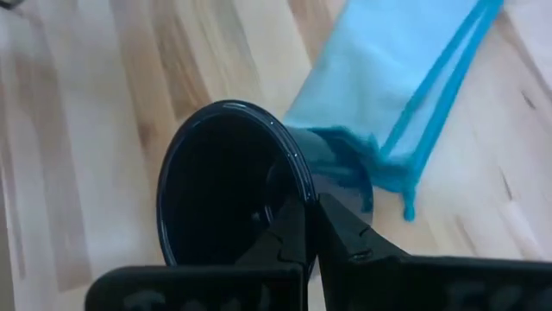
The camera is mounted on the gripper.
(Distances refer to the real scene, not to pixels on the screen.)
d(pixel (351, 70), pixel (518, 49)) - 107 mm
pixel (528, 72) to pixel (273, 93) dist - 173 mm
lens-to-pixel (273, 93) distance - 231 mm
point-to-point distance pixel (433, 39)–pixel (274, 63) - 117 mm
